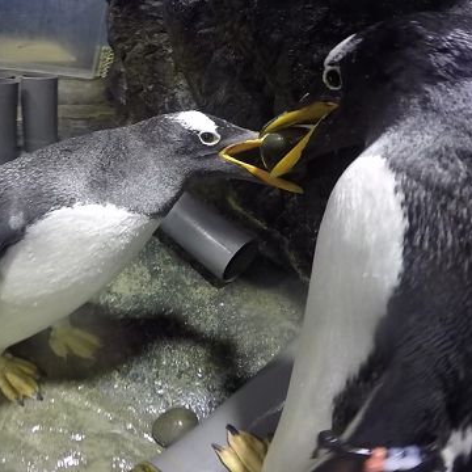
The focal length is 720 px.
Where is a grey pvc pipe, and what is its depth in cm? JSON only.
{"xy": [210, 237], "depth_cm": 136.4}
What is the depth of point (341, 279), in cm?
70.6
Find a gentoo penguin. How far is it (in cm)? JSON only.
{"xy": [55, 237], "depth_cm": 98.0}
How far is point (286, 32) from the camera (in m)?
1.11
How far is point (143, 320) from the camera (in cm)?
129.2
